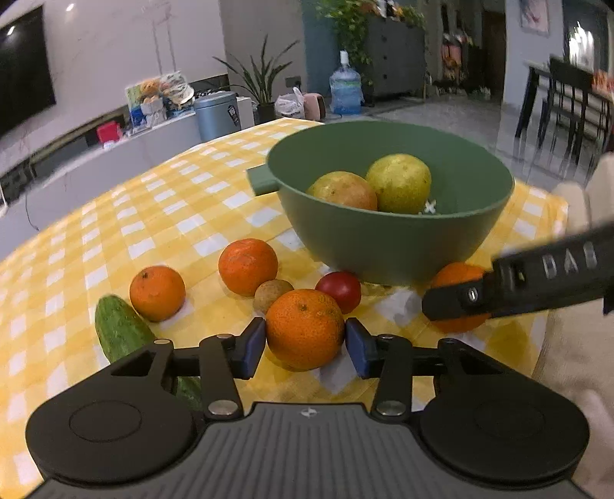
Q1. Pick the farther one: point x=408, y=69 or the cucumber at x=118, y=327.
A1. Point x=408, y=69.

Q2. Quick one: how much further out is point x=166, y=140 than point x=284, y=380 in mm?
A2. ~1253 mm.

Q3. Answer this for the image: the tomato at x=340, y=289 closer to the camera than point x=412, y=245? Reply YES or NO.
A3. NO.

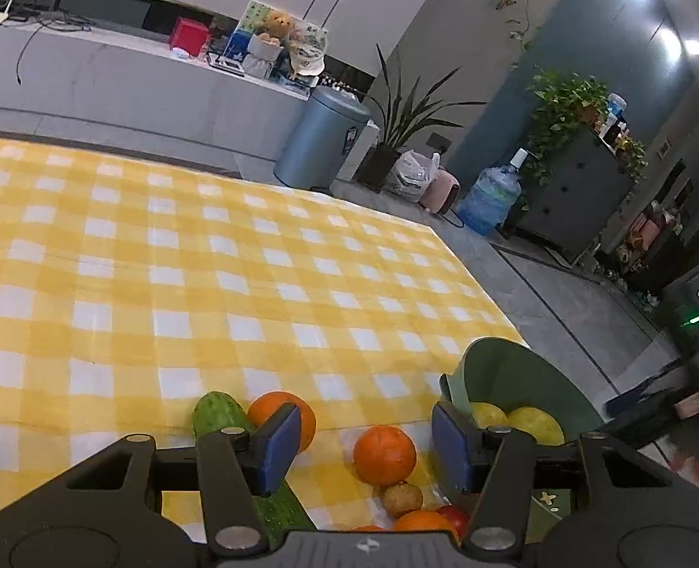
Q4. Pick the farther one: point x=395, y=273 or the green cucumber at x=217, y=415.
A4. Point x=395, y=273.

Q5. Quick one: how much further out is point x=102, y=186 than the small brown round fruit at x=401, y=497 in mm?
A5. ~130 mm.

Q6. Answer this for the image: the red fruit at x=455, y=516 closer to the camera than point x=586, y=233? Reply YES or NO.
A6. YES.

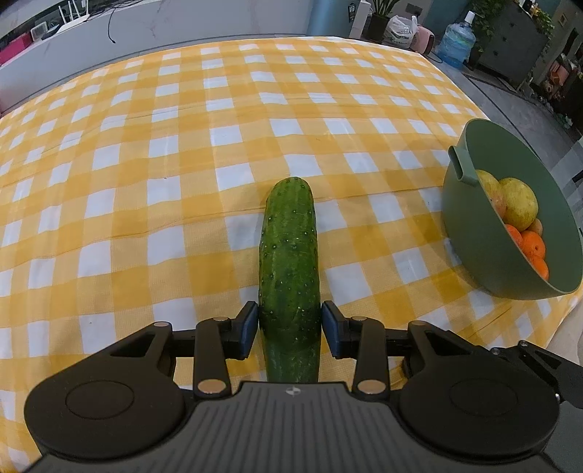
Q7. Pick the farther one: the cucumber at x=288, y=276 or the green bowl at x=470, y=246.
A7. The green bowl.

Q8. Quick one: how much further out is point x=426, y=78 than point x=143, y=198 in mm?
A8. ~201 mm.

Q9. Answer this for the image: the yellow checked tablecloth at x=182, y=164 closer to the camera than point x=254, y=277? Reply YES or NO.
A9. NO.

